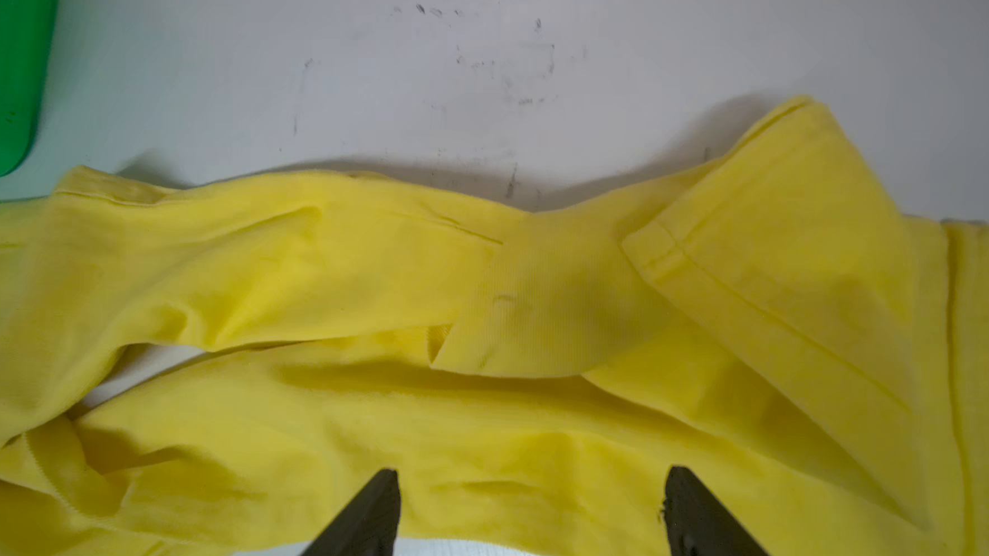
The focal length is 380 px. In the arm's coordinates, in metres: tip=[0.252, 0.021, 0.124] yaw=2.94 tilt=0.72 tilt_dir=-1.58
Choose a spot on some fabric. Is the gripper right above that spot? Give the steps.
Fabric: at (729, 321)
Going straight down, the gripper lands at: (560, 432)
Error right in the image ≈ 0.069 m
Error up in the image ≈ 0.044 m
Image right, in the arm's axes = (cos(yaw), sin(yaw)) = (cos(2.94), sin(2.94)) = (-0.980, 0.200)
Image up, in the arm's axes = (-sin(yaw), cos(yaw)) = (-0.200, -0.980)
Move = error right × image right + error up × image up = 0.069 × (-0.980, 0.200) + 0.044 × (-0.200, -0.980) = (-0.076, -0.029) m
Goal = tip + move = (0.252, 0.021) + (-0.076, -0.029) = (0.176, -0.008) m
Distance to move = √((-0.076)² + (-0.029)²) = 0.081 m
Lined up (within 0.02 m)? 0.081 ≥ 0.02, so no
